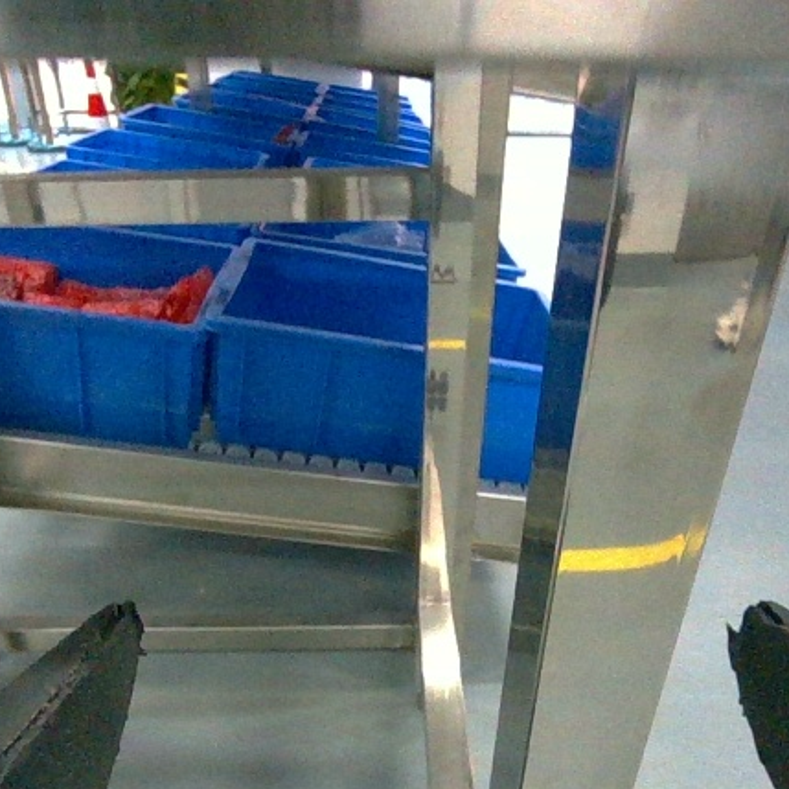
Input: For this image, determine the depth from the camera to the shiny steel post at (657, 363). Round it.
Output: The camera is 6 inches from the shiny steel post at (657, 363).
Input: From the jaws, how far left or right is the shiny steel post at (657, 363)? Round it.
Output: 2 inches right to line up with the shiny steel post at (657, 363).
